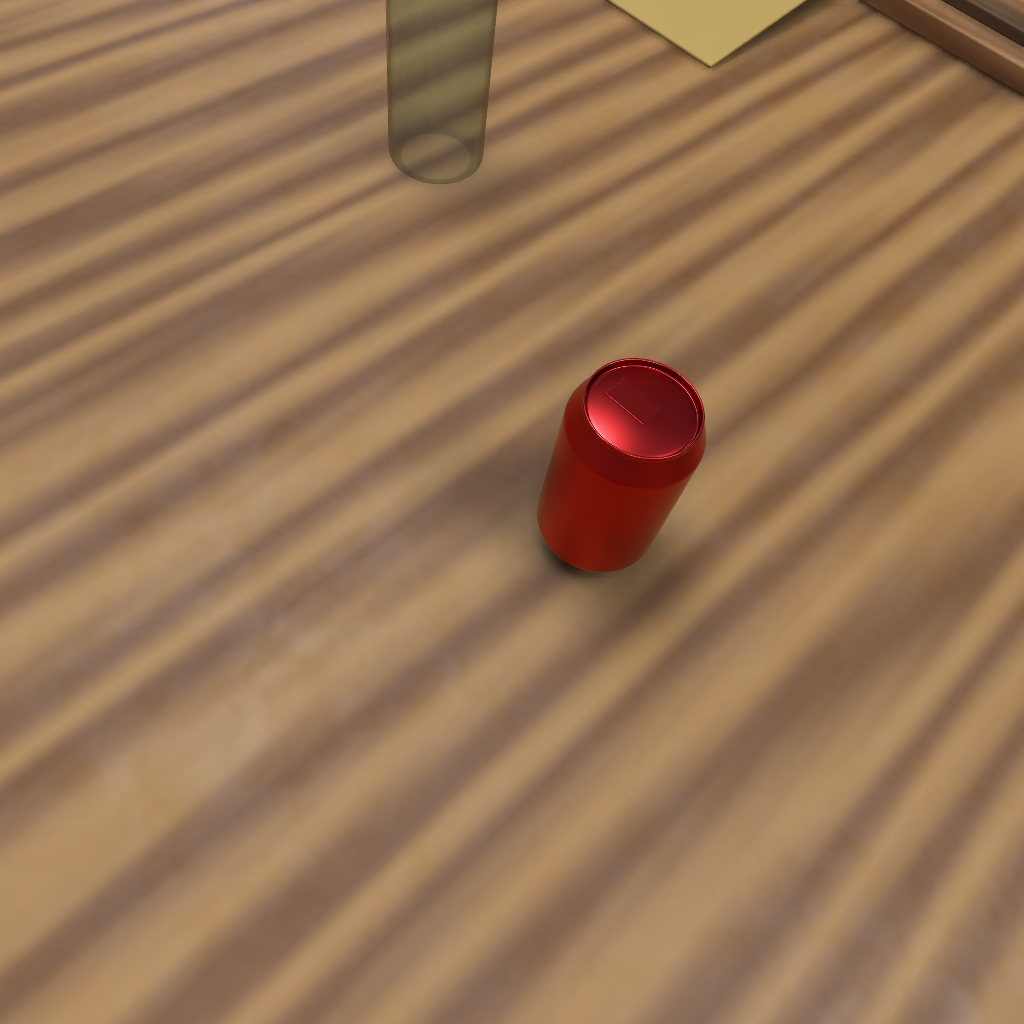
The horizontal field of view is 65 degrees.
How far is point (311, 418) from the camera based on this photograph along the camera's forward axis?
491 millimetres

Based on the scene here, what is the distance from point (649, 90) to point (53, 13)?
493 millimetres

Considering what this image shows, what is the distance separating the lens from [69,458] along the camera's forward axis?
0.46m

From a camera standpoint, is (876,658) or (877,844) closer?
(877,844)

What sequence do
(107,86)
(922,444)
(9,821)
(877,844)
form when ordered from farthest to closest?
1. (107,86)
2. (922,444)
3. (877,844)
4. (9,821)

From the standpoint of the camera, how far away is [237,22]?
0.67 meters

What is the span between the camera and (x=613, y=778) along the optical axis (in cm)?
40.7

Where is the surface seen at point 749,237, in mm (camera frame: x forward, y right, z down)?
(617, 182, -211)

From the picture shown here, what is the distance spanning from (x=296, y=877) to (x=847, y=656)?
0.31 metres

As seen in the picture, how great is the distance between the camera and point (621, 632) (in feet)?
1.47

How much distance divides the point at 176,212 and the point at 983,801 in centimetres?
61.8

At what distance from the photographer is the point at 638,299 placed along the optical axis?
57.2cm

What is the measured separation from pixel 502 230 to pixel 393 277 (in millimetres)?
94

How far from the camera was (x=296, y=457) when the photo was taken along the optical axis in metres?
0.48

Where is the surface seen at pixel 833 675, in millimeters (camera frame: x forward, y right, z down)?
(449, 179, 91)

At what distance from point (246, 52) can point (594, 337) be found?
38.8cm

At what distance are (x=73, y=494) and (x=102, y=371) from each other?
0.09 metres

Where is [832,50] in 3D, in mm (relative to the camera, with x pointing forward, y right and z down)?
(758, 302, -435)

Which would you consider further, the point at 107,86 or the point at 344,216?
the point at 107,86

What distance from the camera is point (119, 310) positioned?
514 millimetres

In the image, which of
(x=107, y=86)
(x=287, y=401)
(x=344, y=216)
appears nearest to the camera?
(x=287, y=401)

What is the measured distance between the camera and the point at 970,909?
0.40 metres

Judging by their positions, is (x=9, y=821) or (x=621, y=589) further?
(x=621, y=589)
